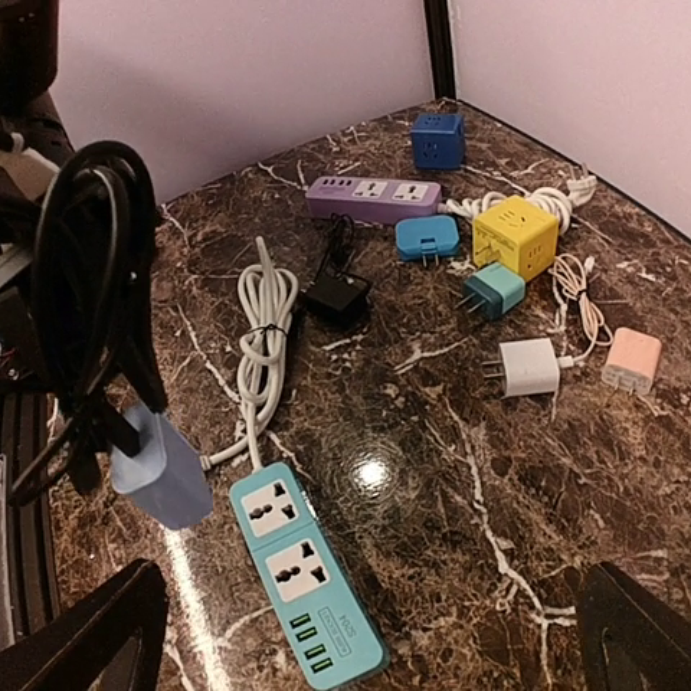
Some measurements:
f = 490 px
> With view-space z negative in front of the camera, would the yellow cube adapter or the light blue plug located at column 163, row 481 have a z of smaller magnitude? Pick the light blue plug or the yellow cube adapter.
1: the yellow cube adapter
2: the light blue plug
2
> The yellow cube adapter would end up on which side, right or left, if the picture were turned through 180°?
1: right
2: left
2
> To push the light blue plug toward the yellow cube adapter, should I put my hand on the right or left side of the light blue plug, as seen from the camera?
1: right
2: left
2
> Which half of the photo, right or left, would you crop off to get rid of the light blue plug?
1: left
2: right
1
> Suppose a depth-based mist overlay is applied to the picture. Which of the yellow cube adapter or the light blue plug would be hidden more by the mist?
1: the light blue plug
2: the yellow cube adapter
2
